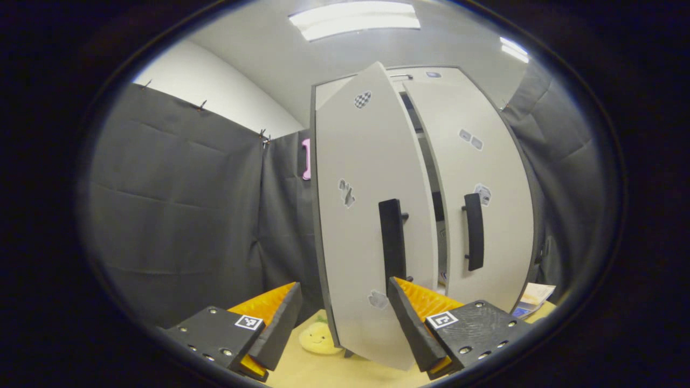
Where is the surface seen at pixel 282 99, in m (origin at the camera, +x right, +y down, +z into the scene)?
(-0.872, -1.533, 1.959)

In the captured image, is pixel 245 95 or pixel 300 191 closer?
pixel 300 191

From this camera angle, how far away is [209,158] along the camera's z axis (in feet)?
2.549

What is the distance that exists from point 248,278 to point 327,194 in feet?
2.882

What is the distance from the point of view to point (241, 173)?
996mm

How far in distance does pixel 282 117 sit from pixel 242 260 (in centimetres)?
196.8

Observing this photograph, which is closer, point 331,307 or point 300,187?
point 331,307

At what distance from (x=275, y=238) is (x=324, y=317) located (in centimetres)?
61.3

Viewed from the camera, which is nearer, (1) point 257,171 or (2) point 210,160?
(2) point 210,160

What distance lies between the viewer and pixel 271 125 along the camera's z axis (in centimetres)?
169.8

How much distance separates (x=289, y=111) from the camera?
88.04 inches

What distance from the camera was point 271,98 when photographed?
69.70 inches

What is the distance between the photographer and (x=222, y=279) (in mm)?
653

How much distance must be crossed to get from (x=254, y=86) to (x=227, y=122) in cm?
110.1

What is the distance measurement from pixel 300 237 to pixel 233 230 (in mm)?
415

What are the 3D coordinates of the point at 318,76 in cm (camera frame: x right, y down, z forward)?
(-31.6, -165.4, 161.1)

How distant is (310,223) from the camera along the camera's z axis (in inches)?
36.83

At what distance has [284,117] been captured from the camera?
2.003 meters

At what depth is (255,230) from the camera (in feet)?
3.227

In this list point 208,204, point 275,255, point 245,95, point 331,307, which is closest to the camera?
point 331,307

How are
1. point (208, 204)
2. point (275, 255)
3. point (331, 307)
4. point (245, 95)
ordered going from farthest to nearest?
1. point (245, 95)
2. point (275, 255)
3. point (208, 204)
4. point (331, 307)

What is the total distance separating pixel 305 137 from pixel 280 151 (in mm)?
225

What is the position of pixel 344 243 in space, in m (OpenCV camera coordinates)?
(-0.001, 0.112, 0.341)
